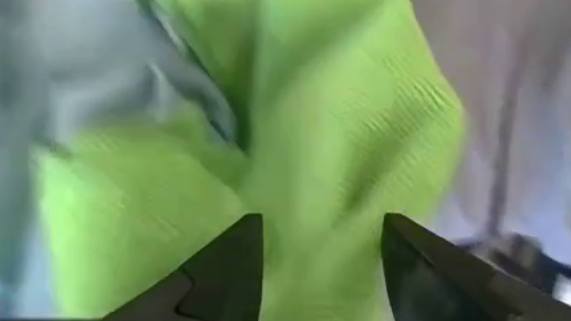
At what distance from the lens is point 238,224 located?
97 millimetres

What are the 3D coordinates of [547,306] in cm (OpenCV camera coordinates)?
(3.8, 2.1, 6.2)

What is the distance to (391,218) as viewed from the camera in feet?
0.33

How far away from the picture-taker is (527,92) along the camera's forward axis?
1.573 ft

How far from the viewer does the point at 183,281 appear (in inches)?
2.72

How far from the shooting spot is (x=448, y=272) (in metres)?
0.07

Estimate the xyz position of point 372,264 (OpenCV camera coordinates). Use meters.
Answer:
(0.028, 0.033, 0.138)

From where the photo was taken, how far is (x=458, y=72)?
425 millimetres

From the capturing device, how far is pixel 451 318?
2.80 inches

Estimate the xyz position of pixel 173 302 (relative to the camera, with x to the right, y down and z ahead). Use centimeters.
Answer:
(-1.6, 2.1, 6.2)

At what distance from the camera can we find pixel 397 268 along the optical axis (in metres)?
0.09

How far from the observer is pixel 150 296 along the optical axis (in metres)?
0.06
